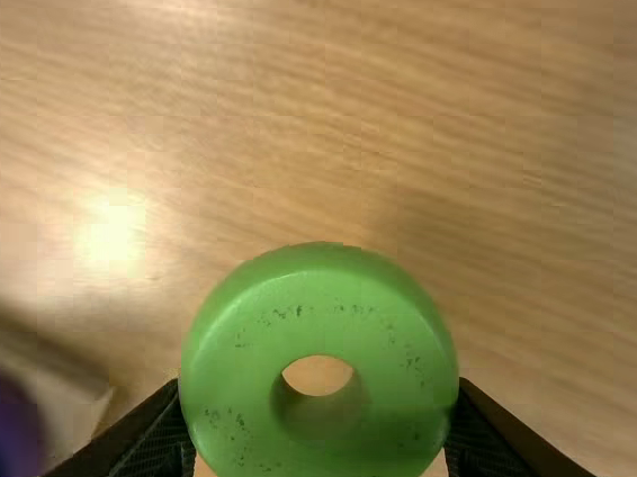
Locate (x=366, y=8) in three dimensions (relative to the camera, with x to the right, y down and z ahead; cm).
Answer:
(1.8, -8.8, 16.6)

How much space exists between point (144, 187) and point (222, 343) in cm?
11.7

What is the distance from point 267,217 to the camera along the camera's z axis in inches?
6.89

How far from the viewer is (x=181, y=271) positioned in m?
0.177

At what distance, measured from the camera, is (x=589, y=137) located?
17.2 centimetres

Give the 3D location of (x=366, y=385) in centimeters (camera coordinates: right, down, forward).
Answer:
(0.9, 2.6, 7.8)

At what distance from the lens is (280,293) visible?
7.3 centimetres

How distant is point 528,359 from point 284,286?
0.151 meters

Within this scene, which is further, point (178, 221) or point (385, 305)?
point (178, 221)

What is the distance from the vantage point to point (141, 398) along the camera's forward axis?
7.21 inches

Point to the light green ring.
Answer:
(317, 457)

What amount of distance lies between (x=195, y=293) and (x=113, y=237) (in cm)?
4.0

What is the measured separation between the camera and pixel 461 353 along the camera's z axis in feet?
0.596

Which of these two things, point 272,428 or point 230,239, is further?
point 230,239

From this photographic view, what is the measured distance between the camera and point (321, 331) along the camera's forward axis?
0.074 metres

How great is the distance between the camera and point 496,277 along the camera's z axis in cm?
17.8
